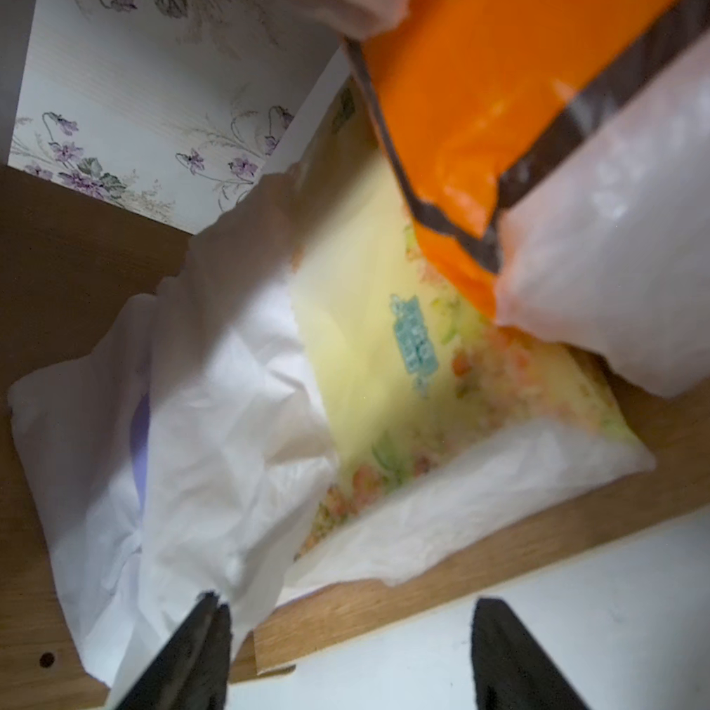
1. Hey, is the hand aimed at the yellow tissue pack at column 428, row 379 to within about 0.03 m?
No
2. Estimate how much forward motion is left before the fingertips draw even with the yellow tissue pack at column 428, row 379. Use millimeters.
Looks like 17 mm.
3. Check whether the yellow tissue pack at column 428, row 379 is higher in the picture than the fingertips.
Yes.
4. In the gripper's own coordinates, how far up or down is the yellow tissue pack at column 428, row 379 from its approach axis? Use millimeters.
The gripper should go 43 mm up.
